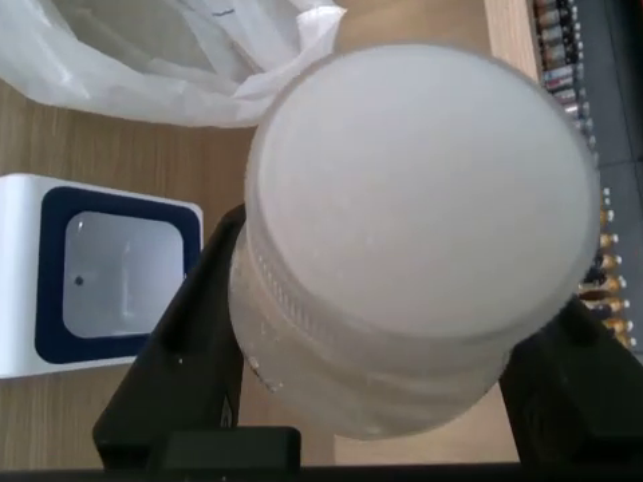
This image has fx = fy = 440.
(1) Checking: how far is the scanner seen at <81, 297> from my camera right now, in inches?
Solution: Depth: 9.0 in.
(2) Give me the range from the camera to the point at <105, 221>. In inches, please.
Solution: I'd say 9.5 in.
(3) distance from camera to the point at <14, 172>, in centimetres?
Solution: About 24.2 cm.
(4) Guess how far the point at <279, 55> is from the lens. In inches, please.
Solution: I'd say 16.0 in.
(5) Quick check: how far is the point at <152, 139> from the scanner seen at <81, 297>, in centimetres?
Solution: Estimated: 13.9 cm.
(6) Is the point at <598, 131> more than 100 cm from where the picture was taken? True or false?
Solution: true
